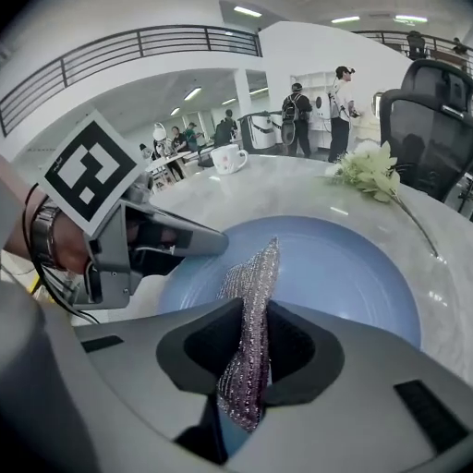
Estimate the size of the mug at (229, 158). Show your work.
True size ≈ 12.5 cm
Edge pixels: (213, 164), (247, 153)
Size in the image = sqrt((247 - 213)^2 + (164 - 153)^2) = 36 px
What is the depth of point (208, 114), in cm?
352.8
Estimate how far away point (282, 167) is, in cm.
45.0
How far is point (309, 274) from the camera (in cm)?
15.5
